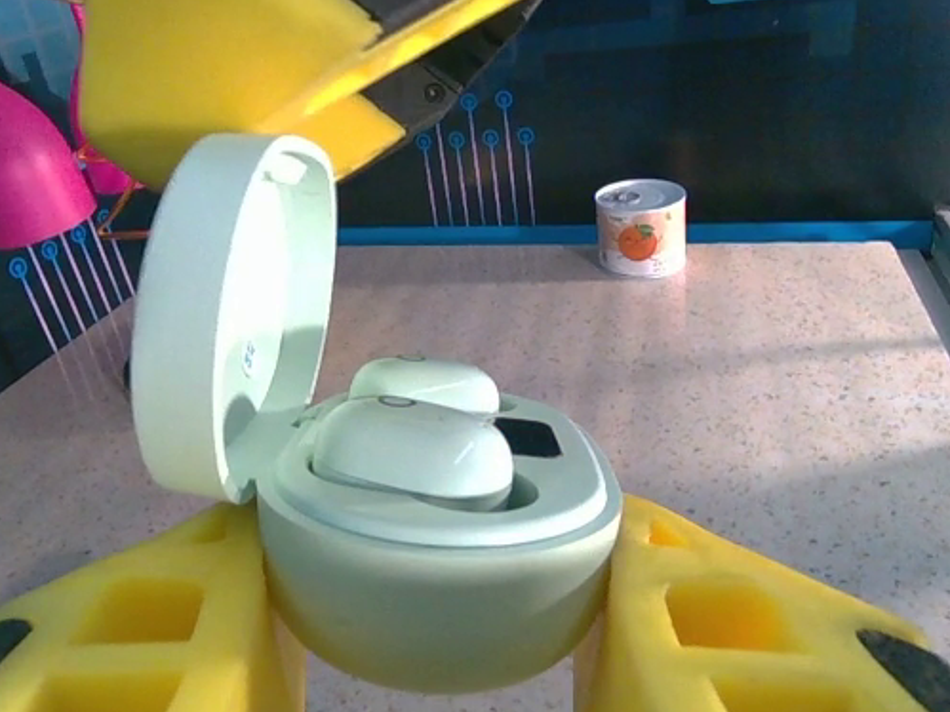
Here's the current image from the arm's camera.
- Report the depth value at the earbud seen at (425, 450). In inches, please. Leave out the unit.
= 2.9
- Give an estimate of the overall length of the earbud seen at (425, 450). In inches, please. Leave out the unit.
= 0.8
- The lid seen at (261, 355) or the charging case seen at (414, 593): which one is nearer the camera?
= charging case
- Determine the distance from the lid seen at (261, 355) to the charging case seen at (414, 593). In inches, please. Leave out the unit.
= 1.8
